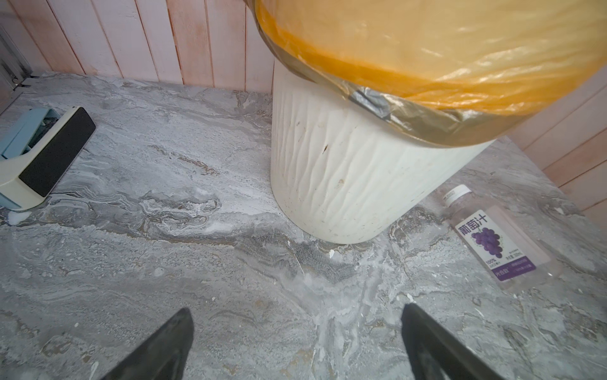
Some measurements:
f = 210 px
### How far back from the lens is the spot at 324,52 (millimeters)? Return JSON.
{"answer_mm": 134}

### How far back from the lens is the spot at 308,309 (millimeters)? Return JSON.
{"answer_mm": 255}

### How far back from the lens is the spot at 311,112 (millimeters)? Return JSON.
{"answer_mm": 176}

### How far back from the lens is the spot at 192,300 (millimeters)? Return JSON.
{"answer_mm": 238}

